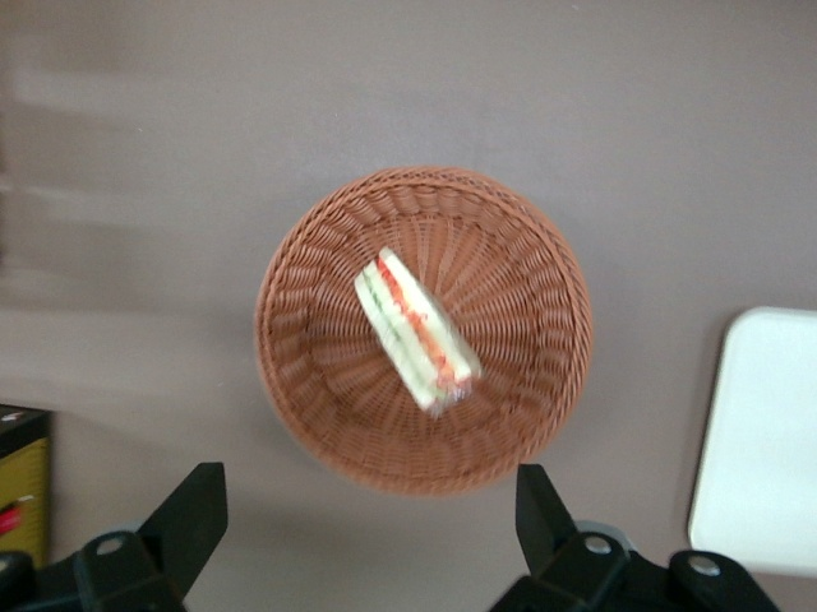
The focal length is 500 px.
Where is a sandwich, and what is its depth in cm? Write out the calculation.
Location: (415, 332)
Edges: (385, 350), (440, 309)
Apparent size = √((440 − 385)² + (350 − 309)²) = 69 px
Real size ≈ 5.4 cm
Distance = focal length × real size ÷ apparent size = 500 × 5.4 ÷ 69 = 39.1 cm
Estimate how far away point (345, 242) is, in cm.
46.0
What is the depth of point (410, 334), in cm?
38.7
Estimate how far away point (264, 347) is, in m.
0.437
